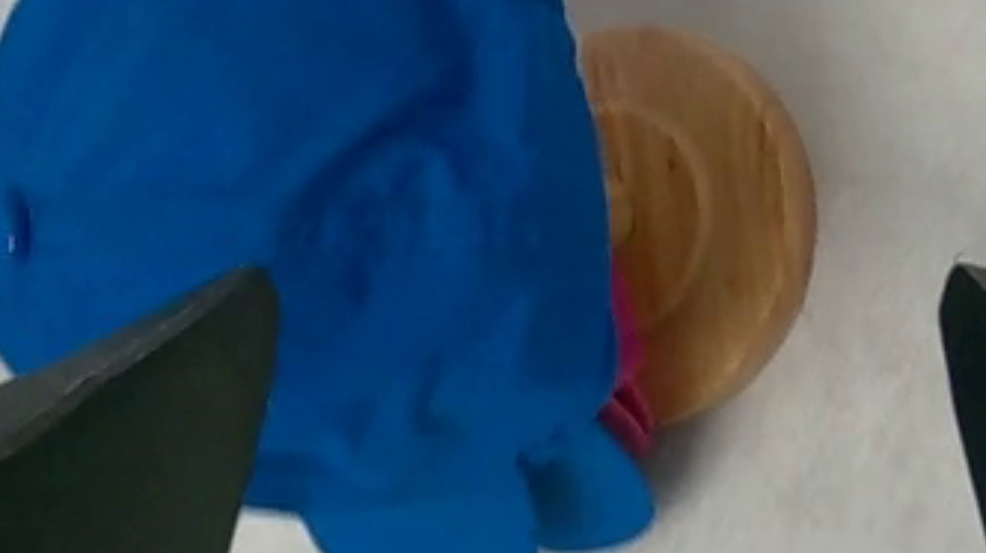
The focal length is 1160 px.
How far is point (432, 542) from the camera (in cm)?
38.0
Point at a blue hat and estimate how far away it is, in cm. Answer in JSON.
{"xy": [277, 72], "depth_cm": 25.1}
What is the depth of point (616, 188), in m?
0.430
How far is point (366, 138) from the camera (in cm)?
25.3
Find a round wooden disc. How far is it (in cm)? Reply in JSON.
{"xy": [708, 165], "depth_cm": 41.9}
